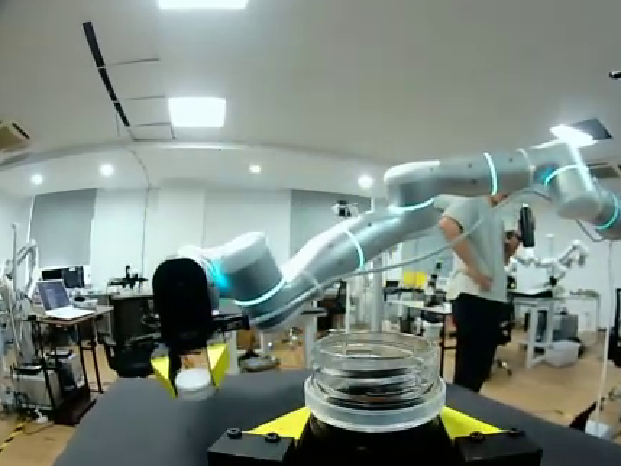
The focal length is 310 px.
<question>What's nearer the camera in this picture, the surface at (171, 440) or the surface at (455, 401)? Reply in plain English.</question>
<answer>The surface at (171, 440), I think.</answer>
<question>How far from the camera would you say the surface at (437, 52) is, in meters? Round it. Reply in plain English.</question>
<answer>Roughly 1.6 m.</answer>
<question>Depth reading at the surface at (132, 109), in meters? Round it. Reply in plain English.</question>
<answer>I'd say 2.0 m.</answer>
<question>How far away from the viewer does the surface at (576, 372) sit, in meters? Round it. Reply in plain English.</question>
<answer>Looks like 2.2 m.</answer>
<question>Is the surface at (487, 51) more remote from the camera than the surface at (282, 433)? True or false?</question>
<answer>true</answer>
